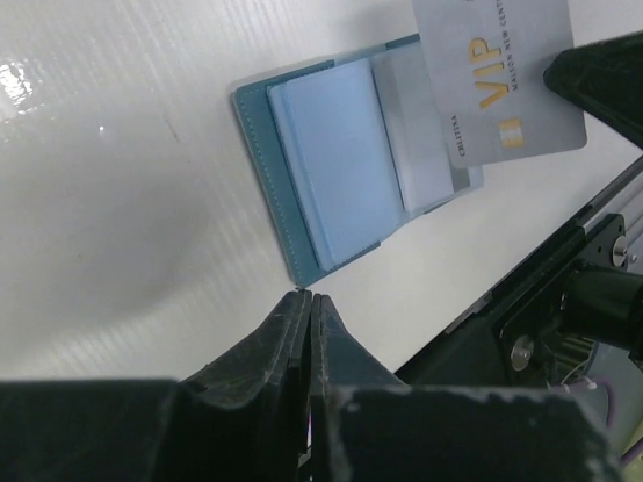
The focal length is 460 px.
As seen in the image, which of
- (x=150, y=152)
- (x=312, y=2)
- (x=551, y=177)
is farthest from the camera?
(x=551, y=177)

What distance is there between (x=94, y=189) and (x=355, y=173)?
0.12m

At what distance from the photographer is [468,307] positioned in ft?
1.09

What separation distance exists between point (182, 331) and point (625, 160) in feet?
1.42

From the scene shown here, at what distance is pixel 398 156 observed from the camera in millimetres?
253

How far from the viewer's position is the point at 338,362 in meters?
0.09

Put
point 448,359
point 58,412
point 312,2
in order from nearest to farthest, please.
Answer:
point 58,412 → point 312,2 → point 448,359

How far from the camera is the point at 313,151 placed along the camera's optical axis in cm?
22.4

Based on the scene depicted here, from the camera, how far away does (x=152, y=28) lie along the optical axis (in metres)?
0.19

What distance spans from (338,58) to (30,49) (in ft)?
0.45

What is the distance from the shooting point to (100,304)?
191 mm

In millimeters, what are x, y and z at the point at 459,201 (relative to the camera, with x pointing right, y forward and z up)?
(93, 306, 27)

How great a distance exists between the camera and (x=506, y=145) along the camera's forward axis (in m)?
0.18

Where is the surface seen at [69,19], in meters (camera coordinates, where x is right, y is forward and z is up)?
(-0.095, 0.171, 0.083)

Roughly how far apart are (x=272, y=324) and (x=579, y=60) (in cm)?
13.6

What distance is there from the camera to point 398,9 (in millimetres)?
255

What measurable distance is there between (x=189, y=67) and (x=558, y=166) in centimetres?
30.3

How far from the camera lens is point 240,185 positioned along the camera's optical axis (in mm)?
218

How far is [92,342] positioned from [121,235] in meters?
0.05

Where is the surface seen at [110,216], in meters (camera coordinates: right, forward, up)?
(-0.088, 0.189, 0.010)

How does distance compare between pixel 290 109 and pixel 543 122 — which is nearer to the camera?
pixel 543 122

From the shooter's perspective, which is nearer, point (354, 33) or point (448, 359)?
point (354, 33)
